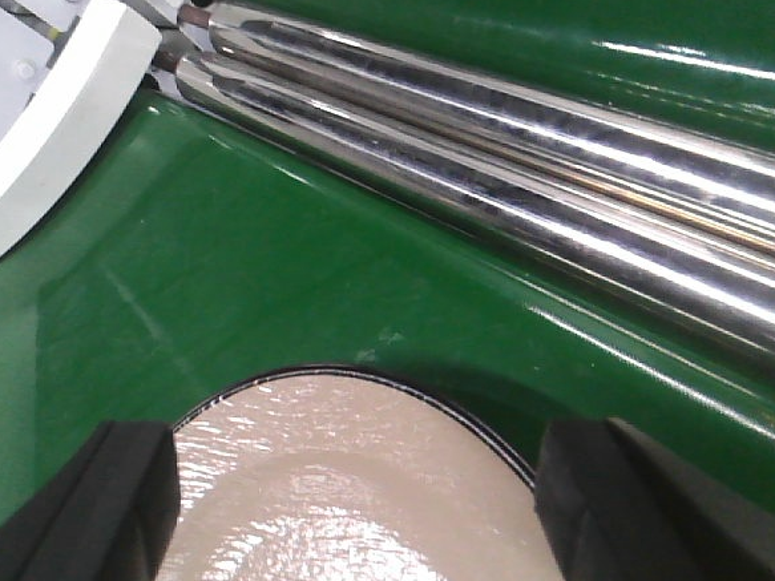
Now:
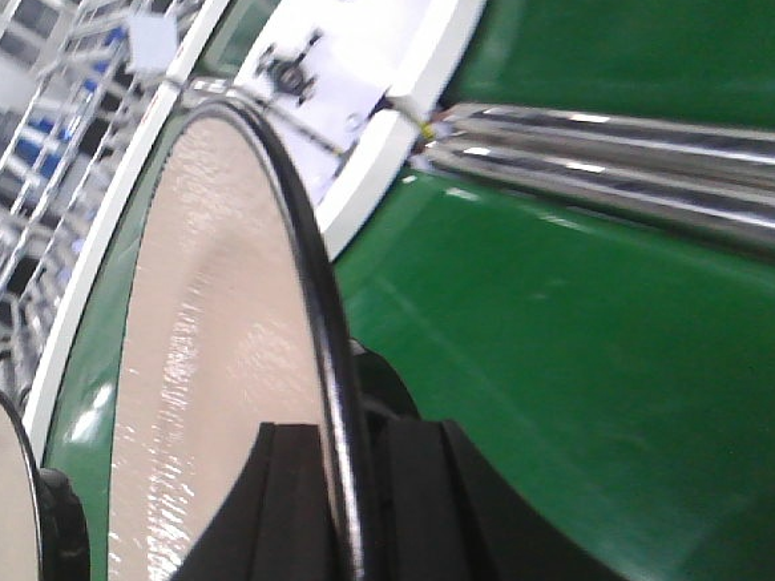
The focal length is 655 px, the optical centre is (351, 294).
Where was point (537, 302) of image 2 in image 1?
[296, 330]
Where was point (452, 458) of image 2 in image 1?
on the gripper
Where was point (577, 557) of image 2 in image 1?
on the gripper
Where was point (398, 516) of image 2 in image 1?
on the gripper
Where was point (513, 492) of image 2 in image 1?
on the gripper
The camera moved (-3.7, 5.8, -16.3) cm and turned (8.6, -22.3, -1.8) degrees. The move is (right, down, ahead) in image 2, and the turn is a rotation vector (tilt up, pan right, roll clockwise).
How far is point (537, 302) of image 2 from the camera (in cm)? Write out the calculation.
Same point in image 1: (296, 330)
Lens distortion: small
Without the rotation = (296, 330) rotated by (-8.6, 22.3, 1.8) degrees = (557, 438)
Disparity in y = 438 − 302 = 136 px
Pixels from centre = 438 − 294 = 144 px
Depth = (focal length × move down − pixels from centre × move ahead) / disparity = (655 × 5.8 − 144 × (-16.3)) / 136 = (3799 − (-2347.2)) / 136 = 6146.2 / 136 = 45.2 cm
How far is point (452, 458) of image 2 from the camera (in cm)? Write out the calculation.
Same point in image 1: it moves with the camera, so can't triangulate
Depth ≈ 9.5 cm
